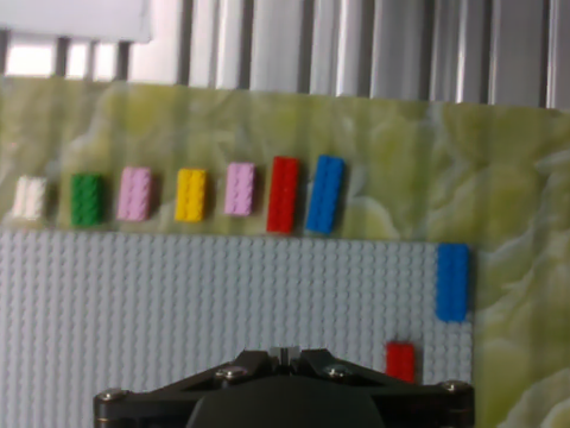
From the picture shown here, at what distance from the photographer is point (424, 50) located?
0.353 m

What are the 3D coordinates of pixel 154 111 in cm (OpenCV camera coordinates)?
(-8.4, -6.7, 35.0)

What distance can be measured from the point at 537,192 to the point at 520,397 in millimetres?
133

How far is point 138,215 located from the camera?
0.338 m

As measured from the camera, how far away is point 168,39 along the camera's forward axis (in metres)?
0.352

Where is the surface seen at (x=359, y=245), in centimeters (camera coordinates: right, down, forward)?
(4.8, 2.0, 34.5)

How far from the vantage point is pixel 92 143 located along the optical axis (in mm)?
350

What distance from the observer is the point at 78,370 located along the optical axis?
345 mm

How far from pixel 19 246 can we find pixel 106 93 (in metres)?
0.112

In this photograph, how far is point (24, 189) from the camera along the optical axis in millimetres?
340

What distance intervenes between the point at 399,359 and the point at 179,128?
20.3cm

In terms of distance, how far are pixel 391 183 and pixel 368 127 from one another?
3.9cm

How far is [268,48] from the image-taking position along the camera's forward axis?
1.157ft

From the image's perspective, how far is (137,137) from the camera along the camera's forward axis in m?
0.350

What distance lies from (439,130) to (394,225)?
0.069 metres

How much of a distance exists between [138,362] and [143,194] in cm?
10.7

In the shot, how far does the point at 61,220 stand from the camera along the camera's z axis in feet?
1.144

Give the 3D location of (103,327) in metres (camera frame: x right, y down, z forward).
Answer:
(-0.115, 0.072, 0.346)
